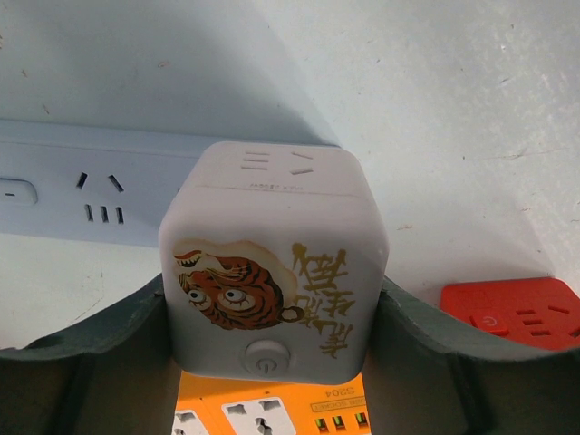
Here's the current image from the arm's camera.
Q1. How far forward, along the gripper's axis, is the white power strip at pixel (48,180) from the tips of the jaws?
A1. 2.8 cm.

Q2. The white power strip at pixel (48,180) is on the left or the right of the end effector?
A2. Left.

